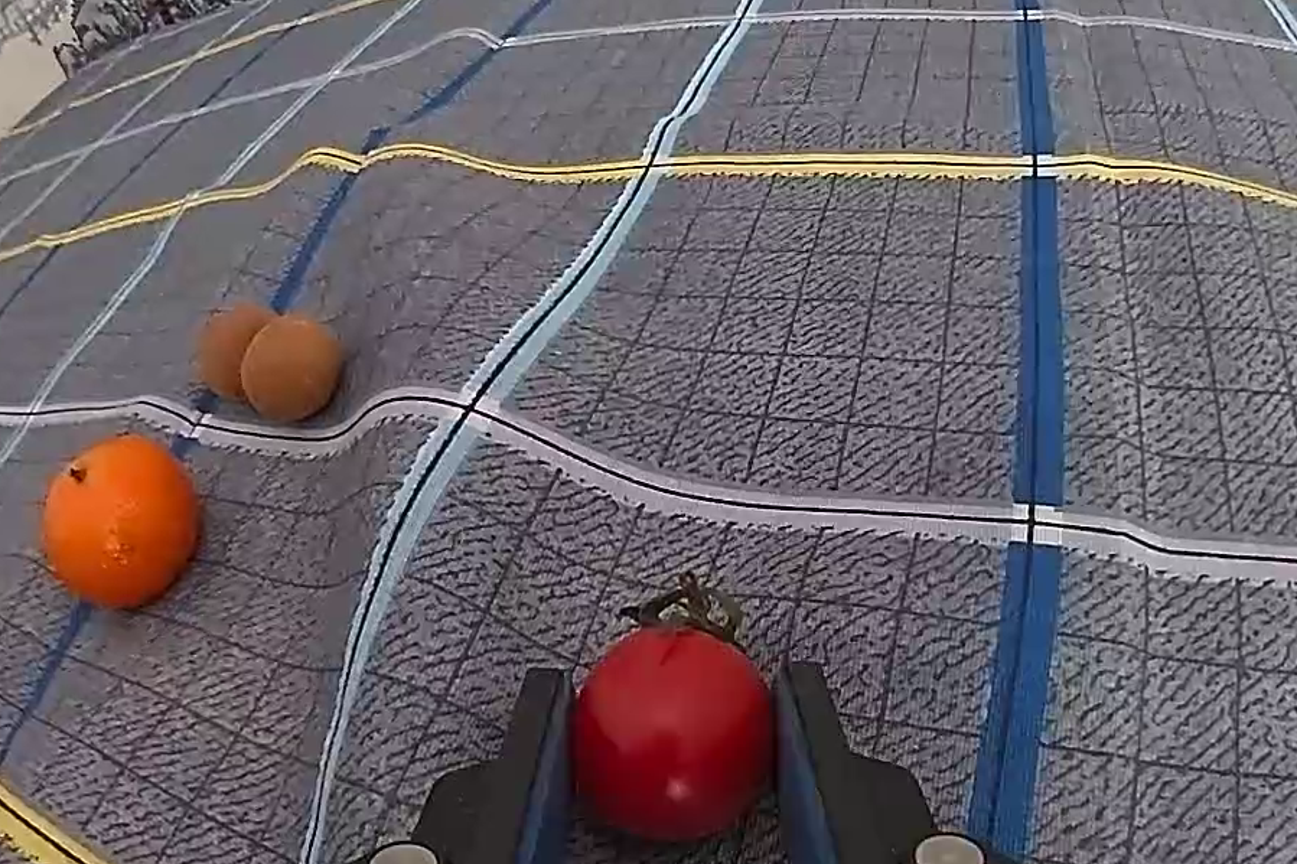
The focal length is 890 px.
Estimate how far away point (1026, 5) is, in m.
0.266
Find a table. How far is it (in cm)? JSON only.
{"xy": [1255, 356], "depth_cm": 14.8}
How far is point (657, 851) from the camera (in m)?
0.117
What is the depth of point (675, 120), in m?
0.253
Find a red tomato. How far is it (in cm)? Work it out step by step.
Position in the image: (671, 753)
Edge pixels: (574, 708), (769, 708)
Size in the image = 769 - 574 = 195 px
Physical size ≈ 2.5 cm
Depth = focal length × physical size / size in the image = 890 × 2.5 / 195 = 11.4 cm
